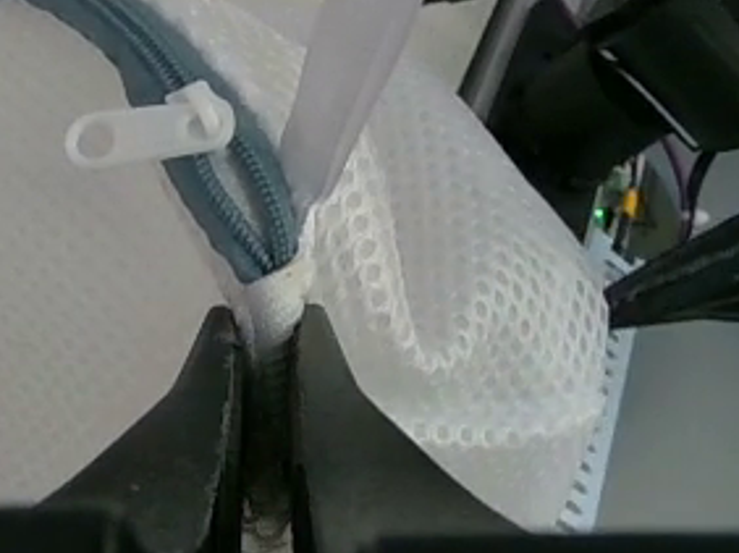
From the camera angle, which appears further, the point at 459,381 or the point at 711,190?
the point at 711,190

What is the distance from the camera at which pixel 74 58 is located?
160 mm

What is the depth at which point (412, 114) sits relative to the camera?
196 mm

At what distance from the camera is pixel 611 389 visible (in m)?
0.516

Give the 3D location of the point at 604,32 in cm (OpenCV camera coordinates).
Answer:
(10.6, -11.1, 47.0)

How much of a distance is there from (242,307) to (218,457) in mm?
45

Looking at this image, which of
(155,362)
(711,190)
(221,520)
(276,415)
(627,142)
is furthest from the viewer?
(711,190)

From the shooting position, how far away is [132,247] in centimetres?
16.7

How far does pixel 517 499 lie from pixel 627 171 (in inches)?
15.95

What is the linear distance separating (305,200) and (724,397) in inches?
18.56

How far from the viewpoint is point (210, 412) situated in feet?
0.340

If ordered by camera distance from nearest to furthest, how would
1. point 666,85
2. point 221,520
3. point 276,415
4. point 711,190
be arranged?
point 221,520, point 276,415, point 666,85, point 711,190

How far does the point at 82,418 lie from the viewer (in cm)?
18.1

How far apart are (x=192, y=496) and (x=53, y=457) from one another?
112 millimetres

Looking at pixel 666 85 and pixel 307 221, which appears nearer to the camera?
pixel 307 221

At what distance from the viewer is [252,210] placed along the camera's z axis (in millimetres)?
137

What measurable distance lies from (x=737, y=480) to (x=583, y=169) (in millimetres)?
177

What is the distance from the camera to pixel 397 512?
0.264 ft

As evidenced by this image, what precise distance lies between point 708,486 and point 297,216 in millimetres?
442

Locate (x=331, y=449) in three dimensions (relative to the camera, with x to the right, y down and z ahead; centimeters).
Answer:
(-0.4, 1.6, 9.5)

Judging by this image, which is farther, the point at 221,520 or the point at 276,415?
the point at 276,415

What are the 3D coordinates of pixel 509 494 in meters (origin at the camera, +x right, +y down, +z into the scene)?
(0.027, 0.042, 0.204)

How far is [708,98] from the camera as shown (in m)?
0.448
